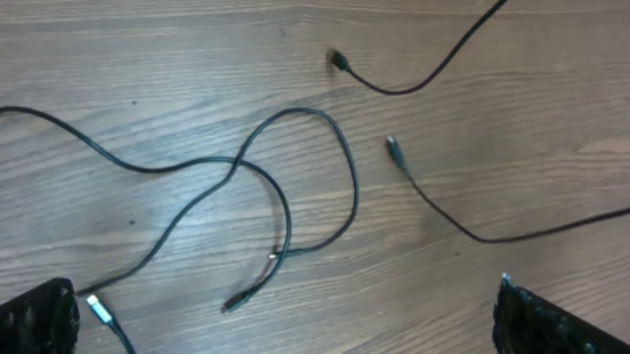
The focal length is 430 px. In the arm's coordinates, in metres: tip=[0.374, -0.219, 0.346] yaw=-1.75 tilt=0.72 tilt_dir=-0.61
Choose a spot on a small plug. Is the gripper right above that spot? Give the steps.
Small plug: at (395, 152)
Where the gripper would land: (166, 249)
Offset right in the image ≈ 0.258 m
Offset up in the image ≈ 0.112 m
Image right, in the arm's axes = (cos(yaw), sin(yaw)) = (cos(-1.75), sin(-1.75)) = (-0.178, -0.984)
Image up, in the arm's axes = (-sin(yaw), cos(yaw)) = (0.984, -0.178)
Move = offset right × image right + offset up × image up = 0.258 × (-0.178, -0.984) + 0.112 × (0.984, -0.178) = (0.064, -0.274) m
Goal = tip + move = (0.374, -0.219) + (0.064, -0.274) = (0.438, -0.493) m
Distance to move = √(0.064² + (-0.274)²) = 0.281 m
Lined up (within 0.02 m)? 0.281 ≥ 0.02, so no
